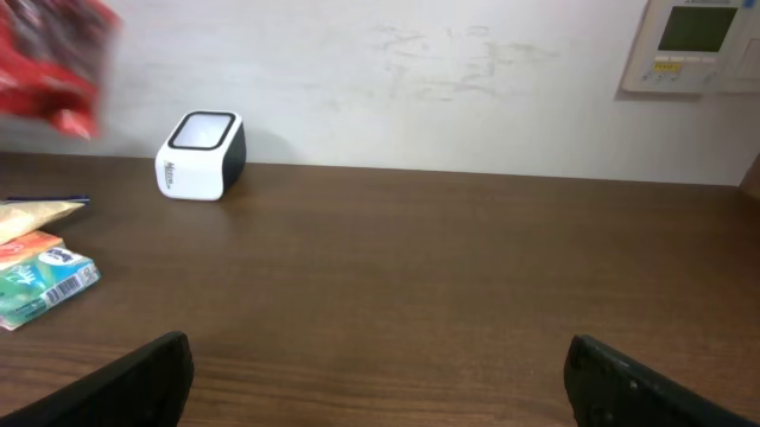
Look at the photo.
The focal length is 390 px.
the small white box-shaped scanner at column 202, row 153 grasp width (centimeters) = 12.0
lens-to-small white box-shaped scanner at column 202, row 153 distance (centimeters) = 49.7
